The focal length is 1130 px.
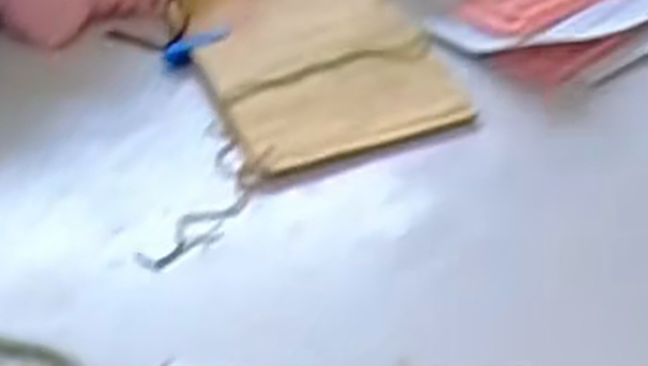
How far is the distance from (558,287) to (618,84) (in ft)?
0.640

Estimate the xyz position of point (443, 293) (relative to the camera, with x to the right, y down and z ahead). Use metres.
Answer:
(0.065, 0.059, 0.607)

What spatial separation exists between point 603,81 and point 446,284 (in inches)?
8.59

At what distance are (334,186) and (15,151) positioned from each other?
20.2 cm

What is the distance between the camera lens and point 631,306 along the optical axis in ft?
1.973

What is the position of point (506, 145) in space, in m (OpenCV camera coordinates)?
(0.113, -0.023, 0.696)

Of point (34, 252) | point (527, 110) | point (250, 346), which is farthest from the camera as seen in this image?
point (527, 110)

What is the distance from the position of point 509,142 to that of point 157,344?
0.258 m

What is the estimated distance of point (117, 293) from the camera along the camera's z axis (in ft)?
1.983

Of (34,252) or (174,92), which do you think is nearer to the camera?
(34,252)

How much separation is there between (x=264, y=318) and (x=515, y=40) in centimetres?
29.5

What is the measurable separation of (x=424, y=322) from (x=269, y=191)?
136 millimetres

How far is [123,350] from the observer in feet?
1.880

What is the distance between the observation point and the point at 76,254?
2.060 ft

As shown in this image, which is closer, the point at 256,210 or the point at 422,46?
the point at 256,210

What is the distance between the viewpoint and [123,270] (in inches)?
24.38

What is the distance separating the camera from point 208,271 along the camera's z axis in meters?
0.620

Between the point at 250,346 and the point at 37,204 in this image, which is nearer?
the point at 250,346

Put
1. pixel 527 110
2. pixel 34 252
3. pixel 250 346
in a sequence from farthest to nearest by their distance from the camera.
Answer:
pixel 527 110
pixel 34 252
pixel 250 346

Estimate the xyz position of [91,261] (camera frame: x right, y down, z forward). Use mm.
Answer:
(-129, 43, 623)

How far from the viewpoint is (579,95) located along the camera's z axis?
736mm

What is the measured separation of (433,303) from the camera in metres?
0.600

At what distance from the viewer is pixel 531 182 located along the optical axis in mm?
670
